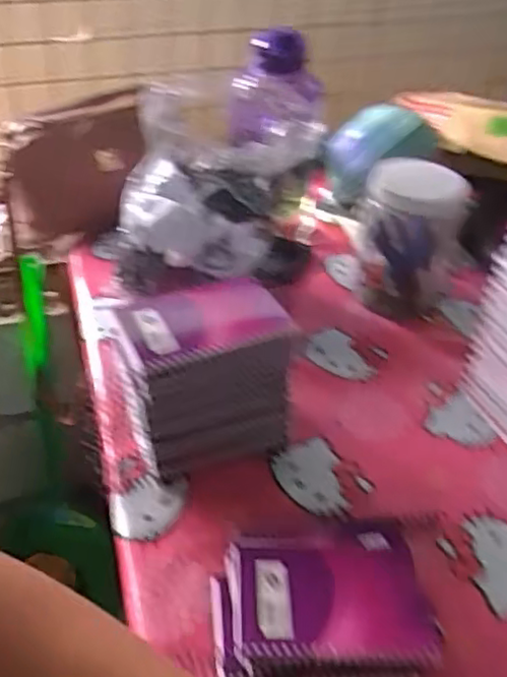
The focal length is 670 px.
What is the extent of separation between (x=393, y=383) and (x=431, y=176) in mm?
232

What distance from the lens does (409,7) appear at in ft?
3.392

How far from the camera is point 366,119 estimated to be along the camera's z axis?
0.903 meters

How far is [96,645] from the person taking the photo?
0.319 meters

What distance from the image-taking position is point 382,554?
51.3cm

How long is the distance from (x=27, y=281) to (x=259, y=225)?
0.467 metres

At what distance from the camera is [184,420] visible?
557 mm

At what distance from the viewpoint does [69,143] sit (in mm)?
837

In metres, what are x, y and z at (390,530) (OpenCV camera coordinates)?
(0.102, 0.143, 0.526)

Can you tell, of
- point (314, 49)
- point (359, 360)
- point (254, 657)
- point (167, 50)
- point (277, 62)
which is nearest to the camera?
point (254, 657)

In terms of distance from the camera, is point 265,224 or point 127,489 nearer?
point 127,489

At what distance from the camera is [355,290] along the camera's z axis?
831mm

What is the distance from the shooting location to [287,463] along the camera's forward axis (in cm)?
60.8

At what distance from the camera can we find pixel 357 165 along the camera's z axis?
35.36 inches

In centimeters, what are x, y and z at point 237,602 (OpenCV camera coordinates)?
(-1.2, 18.5, 49.1)

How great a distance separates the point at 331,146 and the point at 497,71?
401 mm

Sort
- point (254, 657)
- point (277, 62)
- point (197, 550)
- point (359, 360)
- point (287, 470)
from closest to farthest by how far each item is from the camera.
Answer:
1. point (254, 657)
2. point (197, 550)
3. point (287, 470)
4. point (359, 360)
5. point (277, 62)

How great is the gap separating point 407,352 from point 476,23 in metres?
0.660

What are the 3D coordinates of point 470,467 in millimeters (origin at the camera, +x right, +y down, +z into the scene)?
(192, 112, 619)

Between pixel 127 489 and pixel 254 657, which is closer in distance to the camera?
pixel 254 657

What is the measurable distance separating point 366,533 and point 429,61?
85.1cm

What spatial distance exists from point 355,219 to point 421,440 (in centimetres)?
37.4

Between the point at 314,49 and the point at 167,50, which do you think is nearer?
the point at 167,50
